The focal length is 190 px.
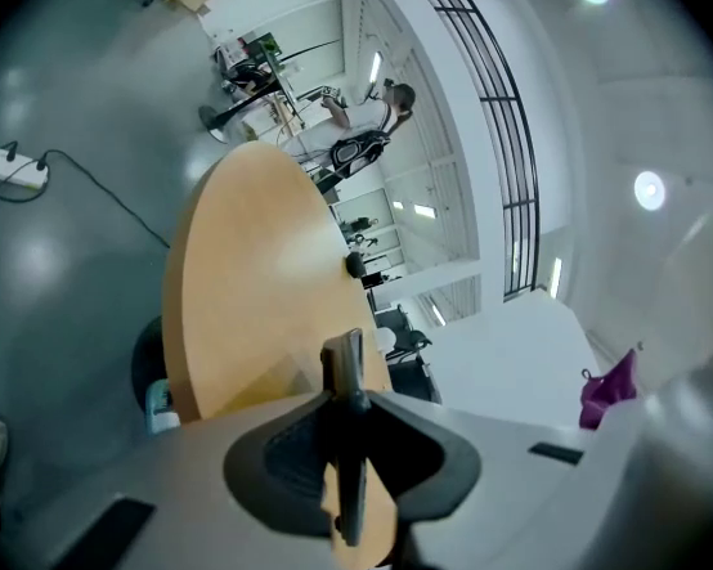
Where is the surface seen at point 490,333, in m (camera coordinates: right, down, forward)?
(1.963, 0.692, 2.474)

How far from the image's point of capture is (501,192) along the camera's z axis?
2314 mm

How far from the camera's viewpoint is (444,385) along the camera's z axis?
209.9 centimetres

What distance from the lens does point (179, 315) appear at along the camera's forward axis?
7.6 centimetres

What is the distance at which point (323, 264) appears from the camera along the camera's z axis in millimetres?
388

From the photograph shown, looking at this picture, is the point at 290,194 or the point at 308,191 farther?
the point at 308,191

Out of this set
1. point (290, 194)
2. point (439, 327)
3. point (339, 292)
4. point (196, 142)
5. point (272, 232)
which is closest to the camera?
point (272, 232)

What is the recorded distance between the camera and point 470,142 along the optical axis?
1.91 m

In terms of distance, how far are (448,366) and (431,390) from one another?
3.649 ft

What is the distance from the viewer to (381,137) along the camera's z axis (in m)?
1.15

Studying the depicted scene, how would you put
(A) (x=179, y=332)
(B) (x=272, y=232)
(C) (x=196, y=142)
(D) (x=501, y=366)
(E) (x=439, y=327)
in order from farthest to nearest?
(E) (x=439, y=327) > (D) (x=501, y=366) > (C) (x=196, y=142) > (B) (x=272, y=232) > (A) (x=179, y=332)

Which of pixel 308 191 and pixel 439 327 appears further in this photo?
pixel 439 327

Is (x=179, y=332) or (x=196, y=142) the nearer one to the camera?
(x=179, y=332)

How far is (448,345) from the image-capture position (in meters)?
2.61

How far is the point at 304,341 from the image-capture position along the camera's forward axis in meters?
0.20

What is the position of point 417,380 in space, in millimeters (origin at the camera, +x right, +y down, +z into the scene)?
(530, 812, 1521)

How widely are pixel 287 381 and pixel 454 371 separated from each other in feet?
8.73

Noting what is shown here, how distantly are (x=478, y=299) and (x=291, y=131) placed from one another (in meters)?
3.73

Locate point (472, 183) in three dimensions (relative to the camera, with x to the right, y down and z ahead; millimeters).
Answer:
(1467, -1289, 2114)

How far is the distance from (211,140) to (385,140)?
1431 mm

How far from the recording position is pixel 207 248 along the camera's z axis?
10.6 centimetres

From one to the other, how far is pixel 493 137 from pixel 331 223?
9.741 feet

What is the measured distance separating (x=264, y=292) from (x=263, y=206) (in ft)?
0.37
